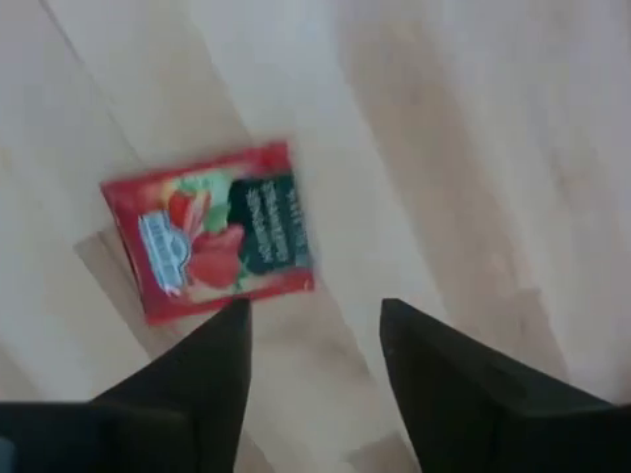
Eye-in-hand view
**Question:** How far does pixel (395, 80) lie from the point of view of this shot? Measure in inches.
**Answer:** 6.8in

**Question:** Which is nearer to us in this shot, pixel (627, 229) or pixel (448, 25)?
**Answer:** Pixel (448, 25)

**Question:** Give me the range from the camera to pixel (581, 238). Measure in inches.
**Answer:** 8.0in

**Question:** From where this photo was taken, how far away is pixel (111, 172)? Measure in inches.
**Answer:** 6.5in

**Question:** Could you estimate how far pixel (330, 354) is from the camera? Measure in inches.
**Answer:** 7.9in

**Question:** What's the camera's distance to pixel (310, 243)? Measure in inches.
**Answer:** 7.3in

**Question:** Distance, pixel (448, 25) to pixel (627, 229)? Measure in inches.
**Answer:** 4.9in

